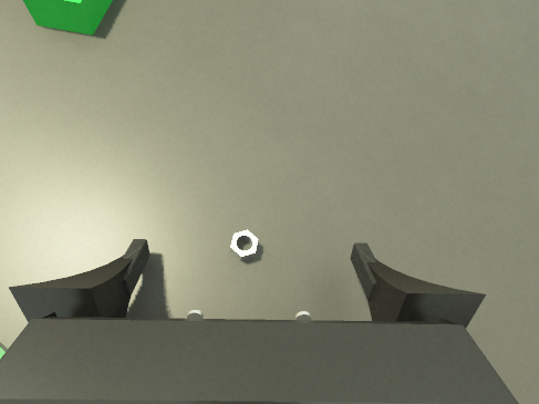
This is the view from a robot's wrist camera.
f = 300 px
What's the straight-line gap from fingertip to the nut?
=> 1.2 centimeters
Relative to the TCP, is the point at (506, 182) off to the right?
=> yes
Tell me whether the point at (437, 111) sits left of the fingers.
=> no
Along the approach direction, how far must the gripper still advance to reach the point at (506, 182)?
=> 6.2 centimeters
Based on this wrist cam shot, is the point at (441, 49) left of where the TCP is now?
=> no
